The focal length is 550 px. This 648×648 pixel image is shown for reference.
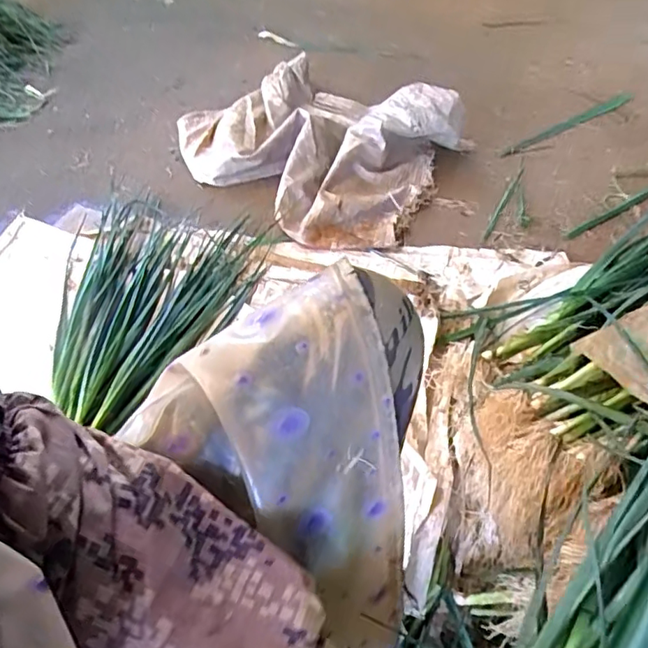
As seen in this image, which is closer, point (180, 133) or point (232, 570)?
point (232, 570)

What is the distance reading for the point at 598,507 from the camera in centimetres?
56.1

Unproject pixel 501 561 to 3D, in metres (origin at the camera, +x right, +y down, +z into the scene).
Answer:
(0.204, 0.272, 0.630)

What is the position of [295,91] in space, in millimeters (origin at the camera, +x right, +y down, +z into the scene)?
(-71, -581, 1367)

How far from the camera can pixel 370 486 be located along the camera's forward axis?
412mm

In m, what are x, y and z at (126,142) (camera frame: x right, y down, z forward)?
(-0.500, -0.461, 1.388)

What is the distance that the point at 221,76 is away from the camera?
1.504 meters

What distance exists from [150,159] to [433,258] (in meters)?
0.751

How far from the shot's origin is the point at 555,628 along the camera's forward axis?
1.328 ft

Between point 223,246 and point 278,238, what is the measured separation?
0.110m

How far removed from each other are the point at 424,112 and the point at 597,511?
81.2 cm

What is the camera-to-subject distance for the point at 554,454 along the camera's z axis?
58.9 cm

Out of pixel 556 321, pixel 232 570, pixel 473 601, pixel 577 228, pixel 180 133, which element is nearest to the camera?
pixel 232 570

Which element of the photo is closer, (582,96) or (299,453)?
(299,453)

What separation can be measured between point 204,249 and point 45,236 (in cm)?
31.8

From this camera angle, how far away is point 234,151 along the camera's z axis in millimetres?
1184

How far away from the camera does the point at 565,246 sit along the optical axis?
3.340ft

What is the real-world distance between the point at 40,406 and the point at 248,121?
1094 millimetres

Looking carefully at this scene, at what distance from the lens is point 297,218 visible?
108.9 centimetres

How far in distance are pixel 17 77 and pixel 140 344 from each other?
3.693 ft

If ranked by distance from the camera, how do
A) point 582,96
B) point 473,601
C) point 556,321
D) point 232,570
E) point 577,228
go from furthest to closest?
1. point 582,96
2. point 577,228
3. point 556,321
4. point 473,601
5. point 232,570

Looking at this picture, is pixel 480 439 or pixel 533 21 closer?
pixel 480 439

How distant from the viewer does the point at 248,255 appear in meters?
1.061
